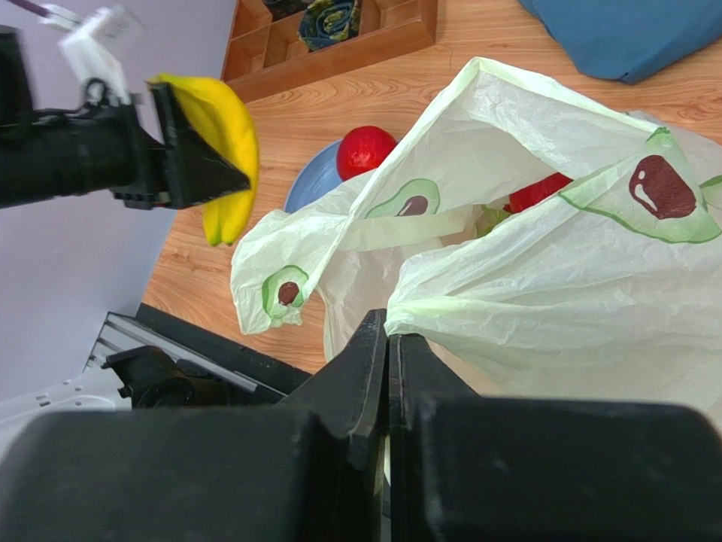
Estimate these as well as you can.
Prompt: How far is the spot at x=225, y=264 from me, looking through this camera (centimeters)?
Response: Close to 71.0 cm.

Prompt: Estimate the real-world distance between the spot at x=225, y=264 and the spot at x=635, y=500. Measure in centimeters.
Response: Estimated: 71.4 cm.

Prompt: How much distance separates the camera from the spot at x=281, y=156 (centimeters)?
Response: Its depth is about 71.6 cm.

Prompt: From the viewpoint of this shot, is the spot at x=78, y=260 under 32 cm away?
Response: Nope

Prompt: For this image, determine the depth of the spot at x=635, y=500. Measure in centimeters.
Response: The depth is 2.9 cm.

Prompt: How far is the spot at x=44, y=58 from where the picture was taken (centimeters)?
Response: 66.0 cm.

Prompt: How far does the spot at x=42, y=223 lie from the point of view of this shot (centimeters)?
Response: Roughly 70.4 cm from the viewpoint.

